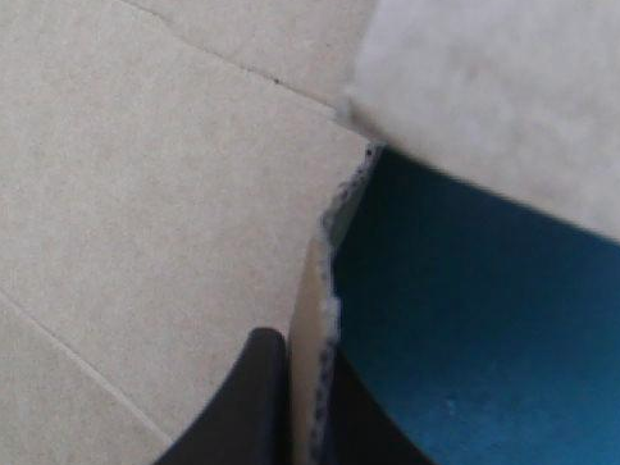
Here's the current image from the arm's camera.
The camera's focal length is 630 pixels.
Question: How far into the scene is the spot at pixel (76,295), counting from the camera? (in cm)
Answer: 23.1 cm.

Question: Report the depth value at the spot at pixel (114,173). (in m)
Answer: 0.218 m.

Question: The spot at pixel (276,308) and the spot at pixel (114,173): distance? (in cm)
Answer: 7.6 cm.

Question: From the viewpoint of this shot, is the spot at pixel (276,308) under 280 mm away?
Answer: Yep.

